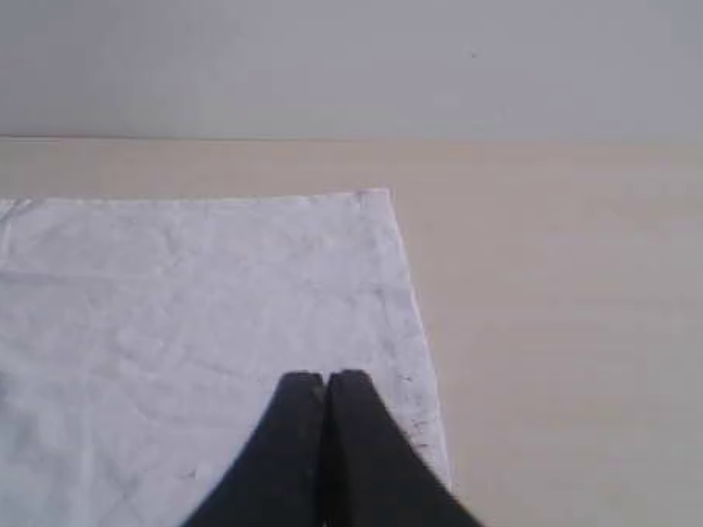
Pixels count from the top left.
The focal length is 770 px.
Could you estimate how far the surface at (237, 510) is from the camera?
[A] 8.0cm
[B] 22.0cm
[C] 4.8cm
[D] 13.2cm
A
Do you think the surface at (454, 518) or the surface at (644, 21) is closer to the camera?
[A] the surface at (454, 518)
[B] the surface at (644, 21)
A
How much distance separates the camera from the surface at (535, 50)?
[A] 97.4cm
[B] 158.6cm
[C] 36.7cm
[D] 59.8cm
D
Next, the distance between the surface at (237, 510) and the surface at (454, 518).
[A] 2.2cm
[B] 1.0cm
A
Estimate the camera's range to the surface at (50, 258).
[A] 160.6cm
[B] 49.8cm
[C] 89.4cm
B
